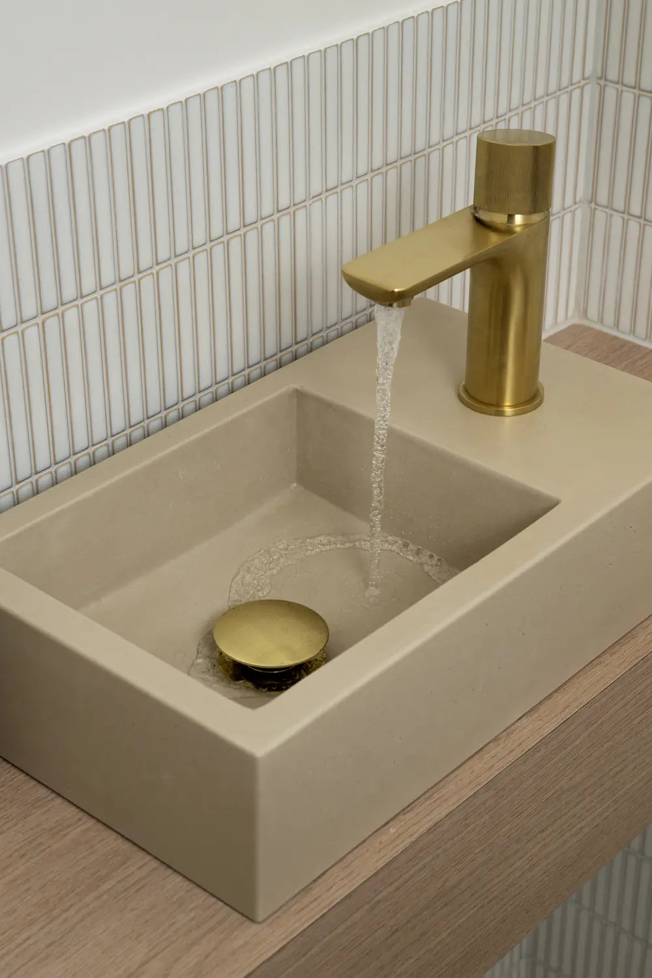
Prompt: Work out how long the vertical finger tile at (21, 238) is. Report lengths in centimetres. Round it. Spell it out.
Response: Nine centimetres.

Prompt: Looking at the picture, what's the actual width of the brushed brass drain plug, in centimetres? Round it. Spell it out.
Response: Six centimetres.

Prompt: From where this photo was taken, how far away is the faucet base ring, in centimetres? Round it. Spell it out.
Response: One hundred thirty-two centimetres.

